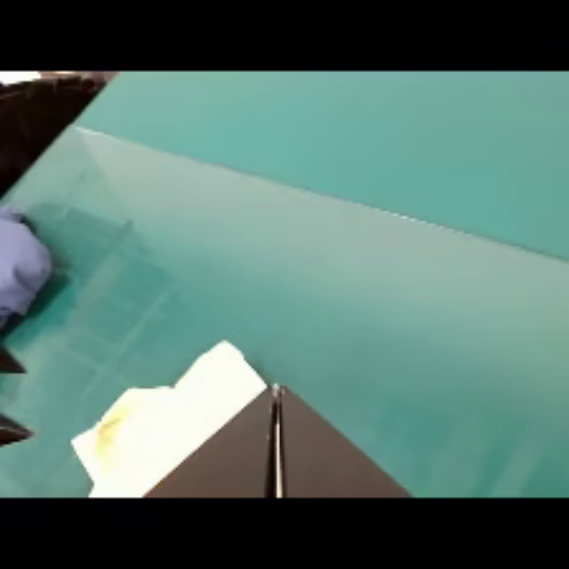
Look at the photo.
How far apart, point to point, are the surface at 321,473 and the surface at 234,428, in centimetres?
3.0 cm
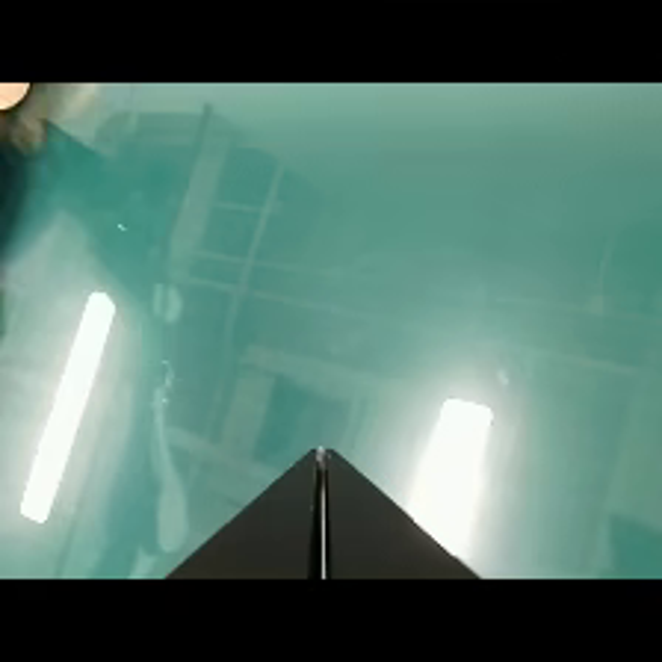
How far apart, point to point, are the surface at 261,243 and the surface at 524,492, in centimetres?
24.8 cm
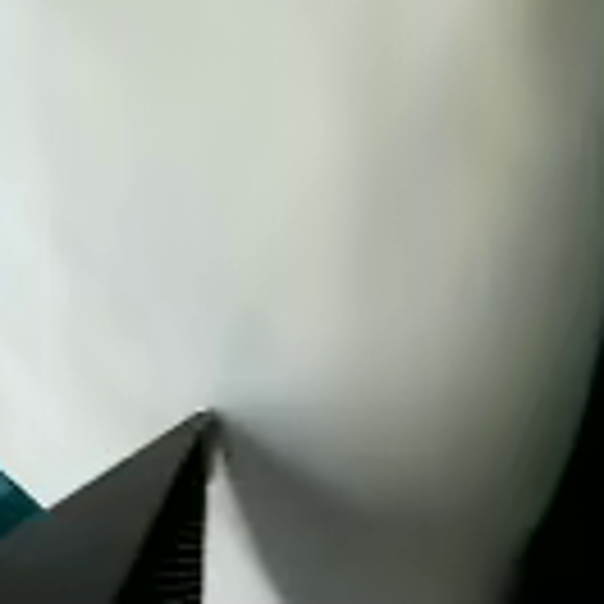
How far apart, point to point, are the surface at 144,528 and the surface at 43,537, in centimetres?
1.3 cm
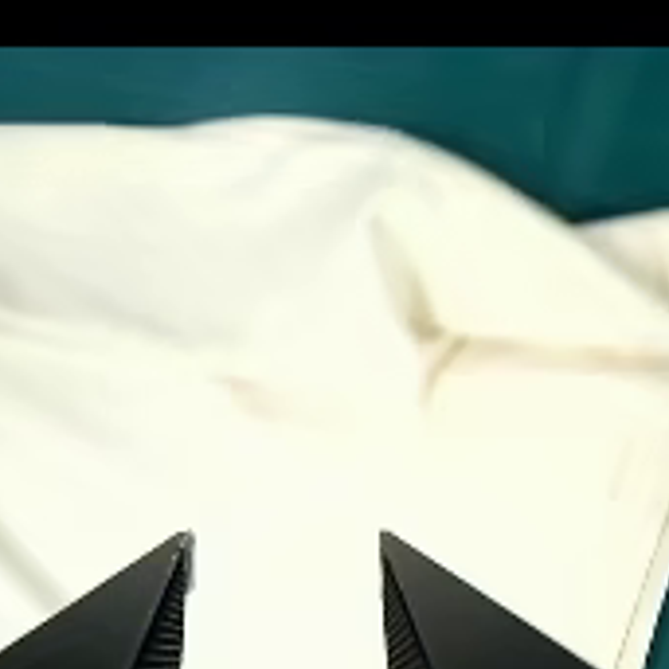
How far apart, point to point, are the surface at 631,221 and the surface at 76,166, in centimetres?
21.6 cm
